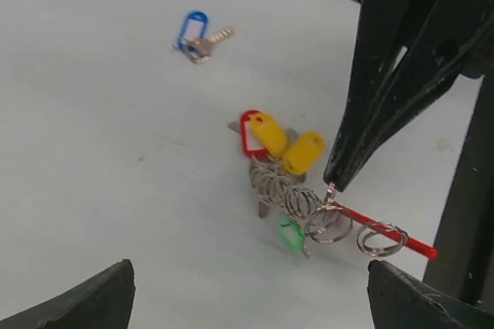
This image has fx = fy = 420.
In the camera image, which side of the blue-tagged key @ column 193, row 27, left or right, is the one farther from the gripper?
Left
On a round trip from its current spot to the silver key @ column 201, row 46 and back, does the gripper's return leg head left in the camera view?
No
